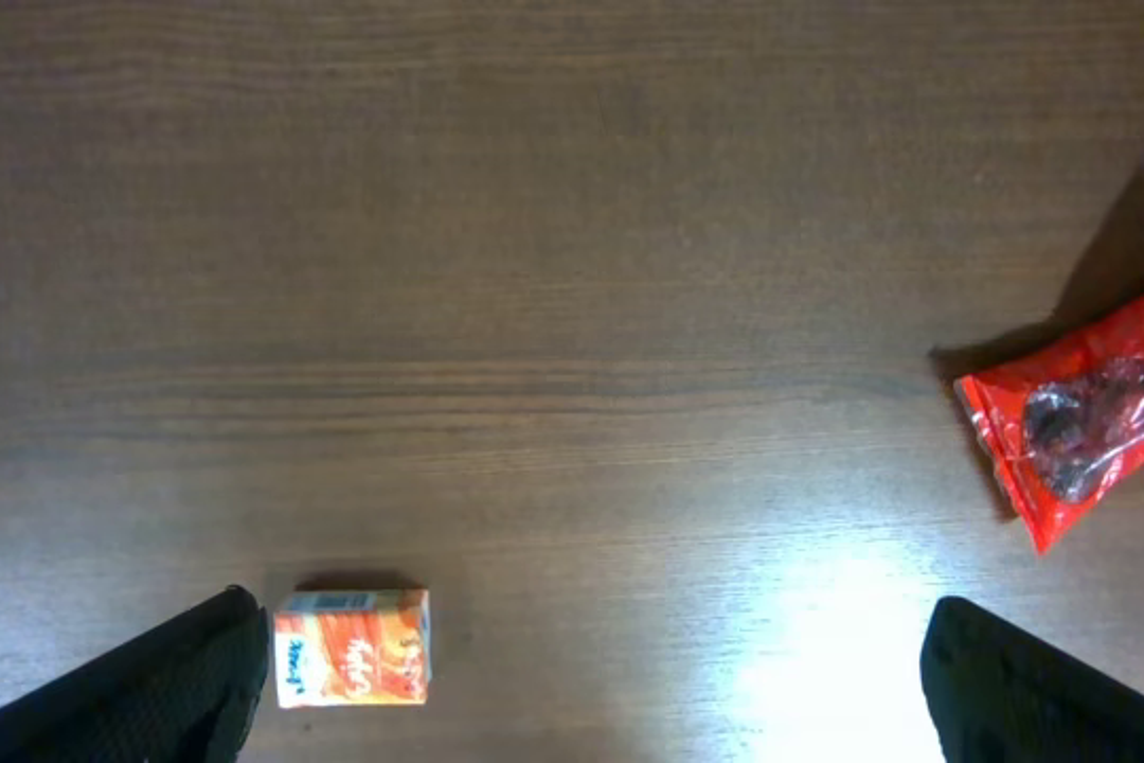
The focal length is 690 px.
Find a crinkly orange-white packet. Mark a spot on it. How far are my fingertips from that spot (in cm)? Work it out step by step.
Where the fingertips would meet: at (590, 632), depth ~ 9.5 cm
Crinkly orange-white packet: at (350, 634), depth ~ 33.9 cm
Ahead = object depth - fingertip depth = 33.9 - 9.5 = 24.4 cm
Right of the fingertips ~ -11.9 cm
Down from the fingertips ~ 9.2 cm
Total distance = sqrt(ahead**2 + right**2 + down**2) = sqrt(24.4**2 + (-11.9)**2 + 9.2**2) = 28.7 cm
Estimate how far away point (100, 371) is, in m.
0.339
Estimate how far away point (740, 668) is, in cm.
39.0
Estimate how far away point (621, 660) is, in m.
0.383
